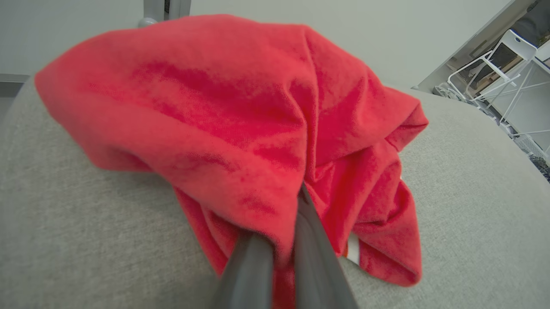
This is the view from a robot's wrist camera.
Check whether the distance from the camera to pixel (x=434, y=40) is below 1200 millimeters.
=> Yes.
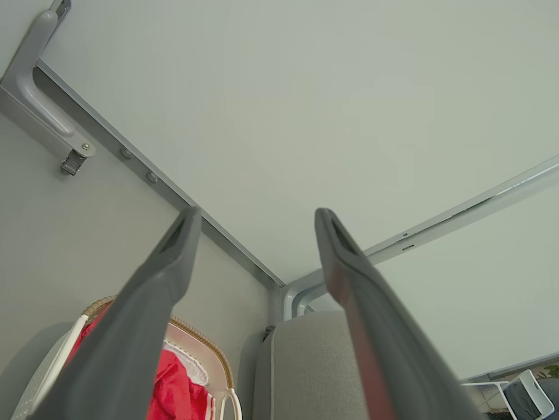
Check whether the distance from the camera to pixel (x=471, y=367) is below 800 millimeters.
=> No.
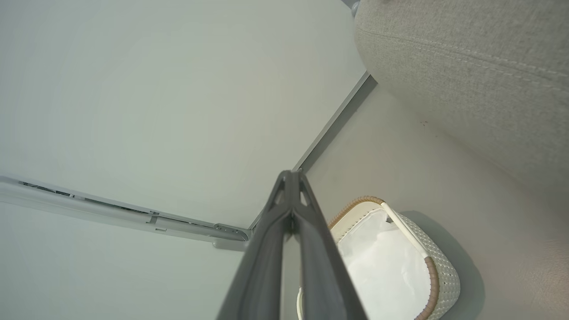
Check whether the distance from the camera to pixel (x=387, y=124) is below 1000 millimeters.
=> Yes.
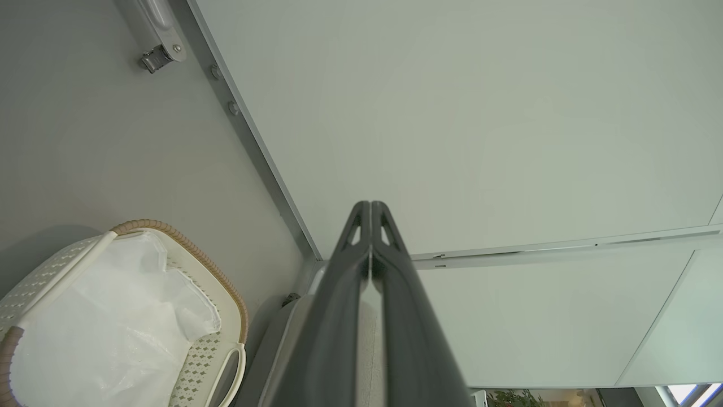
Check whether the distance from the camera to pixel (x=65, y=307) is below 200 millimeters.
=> No.
